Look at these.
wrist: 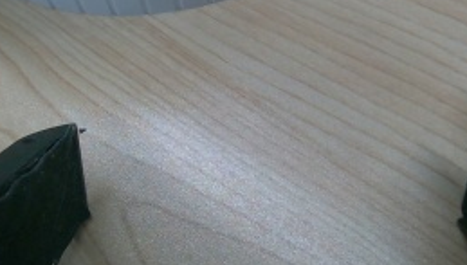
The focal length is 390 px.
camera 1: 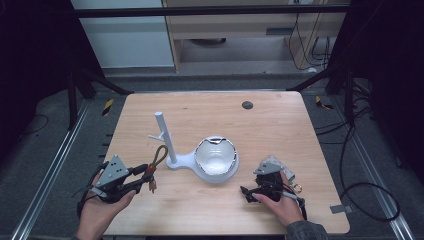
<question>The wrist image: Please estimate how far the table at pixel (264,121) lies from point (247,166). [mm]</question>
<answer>14 millimeters.</answer>
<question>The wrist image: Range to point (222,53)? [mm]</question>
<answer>116 millimeters.</answer>
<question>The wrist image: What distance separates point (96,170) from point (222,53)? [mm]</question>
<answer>48 millimeters.</answer>
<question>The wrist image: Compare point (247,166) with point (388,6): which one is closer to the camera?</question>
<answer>Point (247,166).</answer>
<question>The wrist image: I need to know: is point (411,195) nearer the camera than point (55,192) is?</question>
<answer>No.</answer>
